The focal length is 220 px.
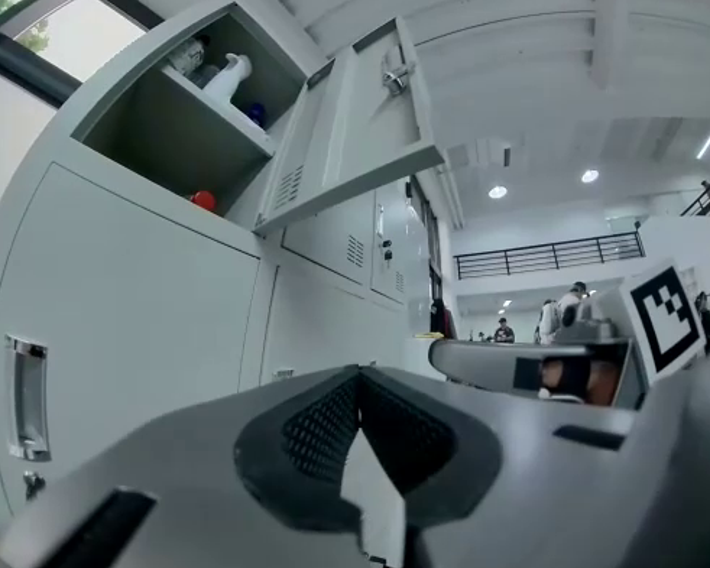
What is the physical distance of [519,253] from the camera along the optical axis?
222.09 inches

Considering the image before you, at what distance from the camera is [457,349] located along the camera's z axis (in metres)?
0.136

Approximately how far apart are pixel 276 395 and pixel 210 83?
0.522 meters

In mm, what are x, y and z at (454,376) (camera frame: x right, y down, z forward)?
(65, 62, 134)

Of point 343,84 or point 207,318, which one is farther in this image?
point 343,84

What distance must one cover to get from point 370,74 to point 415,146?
237 millimetres

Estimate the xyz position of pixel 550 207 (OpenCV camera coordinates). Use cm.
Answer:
(578.0, -209.5, 489.3)

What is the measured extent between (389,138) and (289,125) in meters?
0.266

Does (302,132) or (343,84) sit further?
(302,132)

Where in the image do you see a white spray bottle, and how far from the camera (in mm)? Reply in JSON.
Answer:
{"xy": [226, 77], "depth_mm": 280}

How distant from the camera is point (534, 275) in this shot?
537.0cm

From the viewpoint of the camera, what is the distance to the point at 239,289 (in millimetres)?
259

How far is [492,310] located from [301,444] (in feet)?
24.425

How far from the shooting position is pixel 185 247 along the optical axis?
7.91 inches

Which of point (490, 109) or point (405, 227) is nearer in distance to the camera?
point (405, 227)

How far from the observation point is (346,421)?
0.100 metres

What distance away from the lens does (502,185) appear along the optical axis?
4.688m

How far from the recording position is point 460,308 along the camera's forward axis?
6727 millimetres
